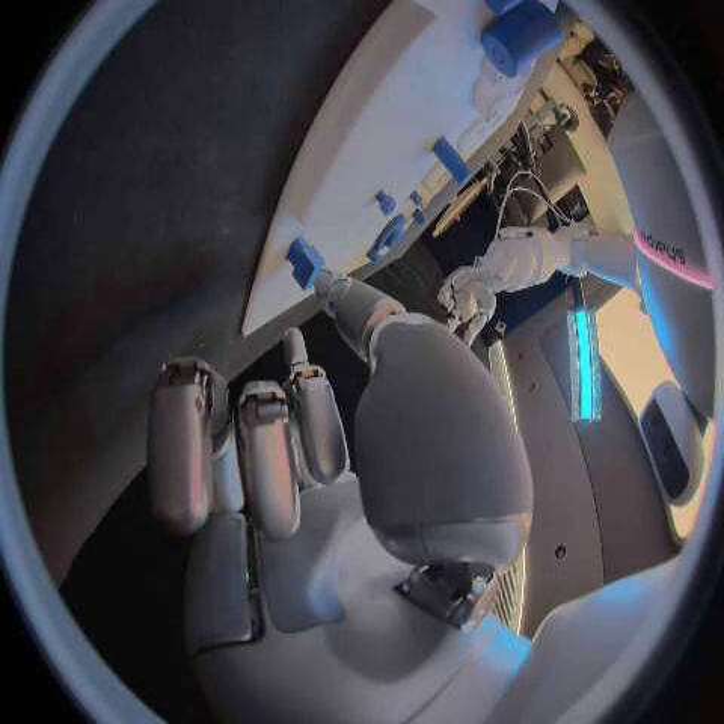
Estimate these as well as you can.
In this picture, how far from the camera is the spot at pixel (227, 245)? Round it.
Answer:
9 cm
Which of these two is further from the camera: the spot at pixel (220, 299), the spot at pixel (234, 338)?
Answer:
the spot at pixel (234, 338)
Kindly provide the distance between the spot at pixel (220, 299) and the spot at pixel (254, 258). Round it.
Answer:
3 cm
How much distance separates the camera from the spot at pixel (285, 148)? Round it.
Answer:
7 cm
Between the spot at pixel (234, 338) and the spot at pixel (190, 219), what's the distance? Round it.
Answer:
13 cm
